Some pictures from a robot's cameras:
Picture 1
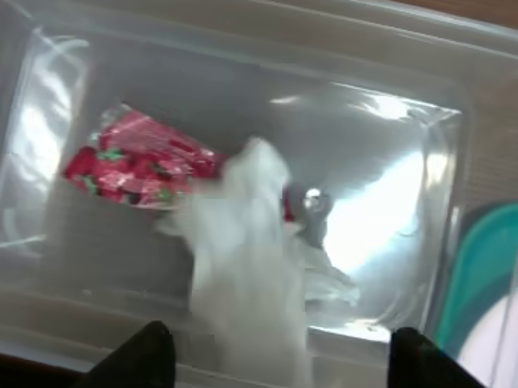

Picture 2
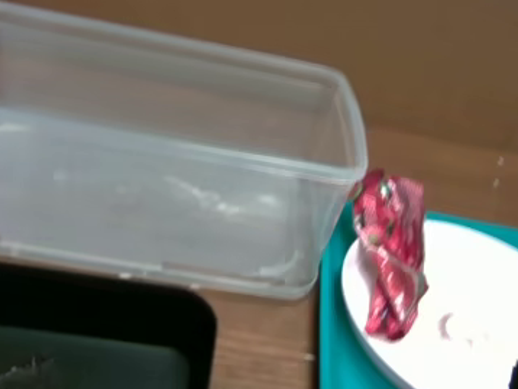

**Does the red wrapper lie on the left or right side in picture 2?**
Right

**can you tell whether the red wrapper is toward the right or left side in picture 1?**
Left

